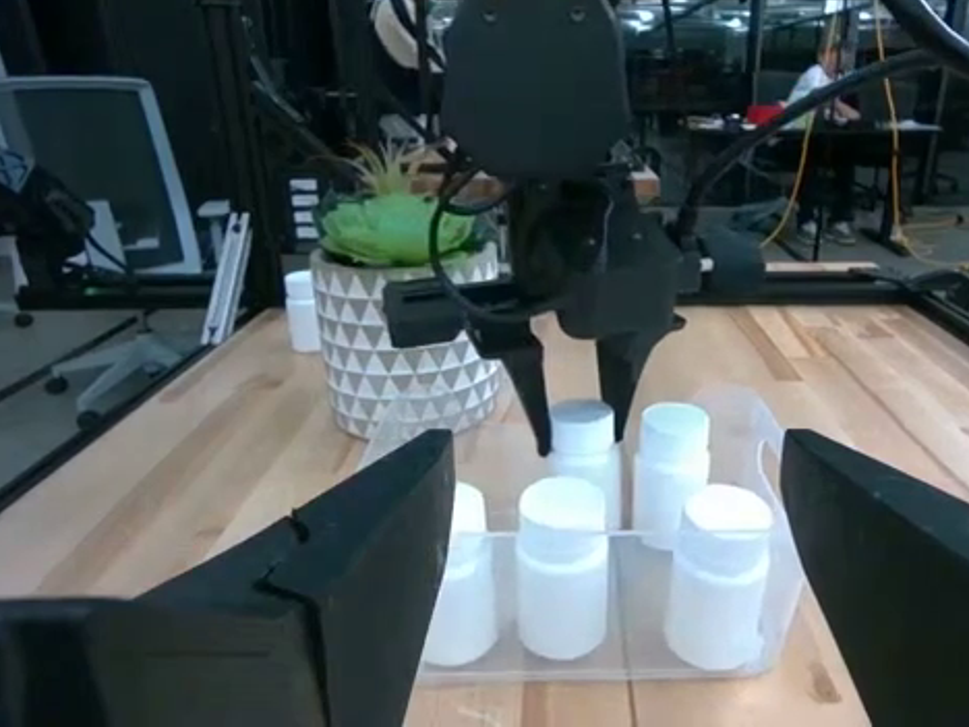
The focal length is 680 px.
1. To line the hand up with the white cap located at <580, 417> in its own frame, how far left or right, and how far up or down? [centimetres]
0.6 centimetres to the left / 9.8 centimetres down
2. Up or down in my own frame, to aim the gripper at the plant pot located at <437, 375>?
down
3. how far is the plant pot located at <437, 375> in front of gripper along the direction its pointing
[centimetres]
roughly 32.9 centimetres
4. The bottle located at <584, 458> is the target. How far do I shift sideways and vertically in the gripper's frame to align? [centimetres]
0.4 centimetres to the left / 11.6 centimetres down
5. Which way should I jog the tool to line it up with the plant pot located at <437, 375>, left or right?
left
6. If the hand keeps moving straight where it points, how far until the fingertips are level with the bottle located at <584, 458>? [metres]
roughly 0.211 metres
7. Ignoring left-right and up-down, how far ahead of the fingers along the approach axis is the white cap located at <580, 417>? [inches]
roughly 8.7 inches
